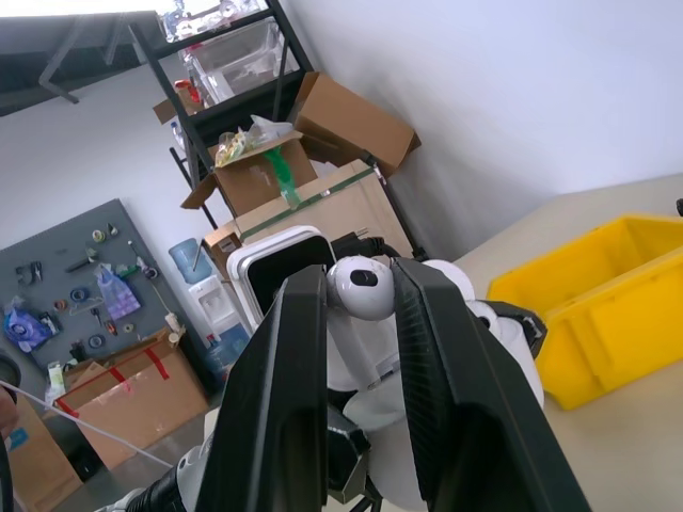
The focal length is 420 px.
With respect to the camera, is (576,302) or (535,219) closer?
(576,302)

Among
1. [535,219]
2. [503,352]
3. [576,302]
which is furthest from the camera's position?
[535,219]

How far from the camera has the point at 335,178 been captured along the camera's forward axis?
123.9 cm

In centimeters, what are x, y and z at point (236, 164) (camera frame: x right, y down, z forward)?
(-28.4, -25.6, 120.3)

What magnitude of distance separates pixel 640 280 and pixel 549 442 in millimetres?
298

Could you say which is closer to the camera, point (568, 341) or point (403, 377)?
point (403, 377)

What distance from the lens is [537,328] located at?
120 mm

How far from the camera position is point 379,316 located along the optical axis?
97 millimetres

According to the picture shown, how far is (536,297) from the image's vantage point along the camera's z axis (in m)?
0.41

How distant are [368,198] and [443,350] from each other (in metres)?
1.22

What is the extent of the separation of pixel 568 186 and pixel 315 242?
85.5 centimetres

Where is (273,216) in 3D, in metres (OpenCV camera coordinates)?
(-0.175, -0.108, 1.188)

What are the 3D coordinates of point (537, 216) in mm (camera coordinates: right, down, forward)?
(406, -77, 845)

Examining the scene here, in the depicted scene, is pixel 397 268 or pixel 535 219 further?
pixel 535 219

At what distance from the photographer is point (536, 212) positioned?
2.877 feet

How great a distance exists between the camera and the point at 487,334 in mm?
69

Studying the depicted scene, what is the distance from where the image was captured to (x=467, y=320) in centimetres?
6.9

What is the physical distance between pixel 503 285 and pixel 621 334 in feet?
0.41

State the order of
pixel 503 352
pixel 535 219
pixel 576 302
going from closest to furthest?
pixel 503 352
pixel 576 302
pixel 535 219

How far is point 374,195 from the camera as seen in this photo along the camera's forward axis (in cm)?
127.4

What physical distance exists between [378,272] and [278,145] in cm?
113.4

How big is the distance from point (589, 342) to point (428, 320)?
28.9cm

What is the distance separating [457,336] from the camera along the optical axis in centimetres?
6.6
